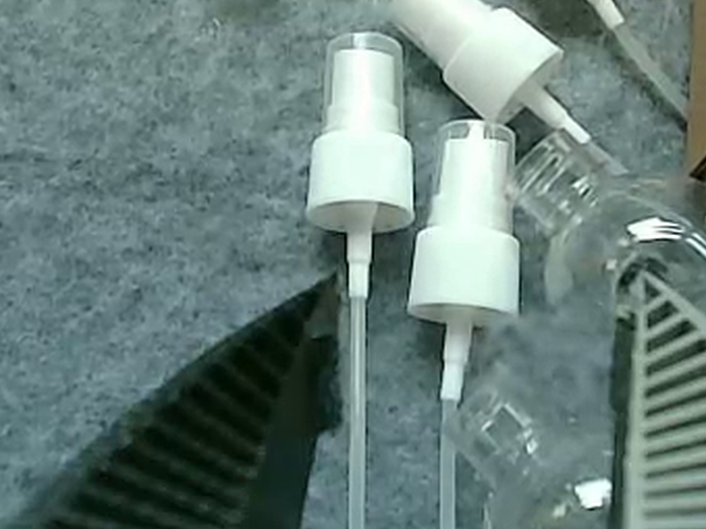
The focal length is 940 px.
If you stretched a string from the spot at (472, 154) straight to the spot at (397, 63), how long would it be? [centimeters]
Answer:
3.0 cm
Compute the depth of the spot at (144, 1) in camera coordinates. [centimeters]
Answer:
22.5 cm
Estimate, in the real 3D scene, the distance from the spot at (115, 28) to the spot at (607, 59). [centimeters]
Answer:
11.8 cm
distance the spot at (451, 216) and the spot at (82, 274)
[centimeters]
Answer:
8.3 cm
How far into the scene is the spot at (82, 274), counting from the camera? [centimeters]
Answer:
21.1 cm
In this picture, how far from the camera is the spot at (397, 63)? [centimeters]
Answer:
20.9 cm
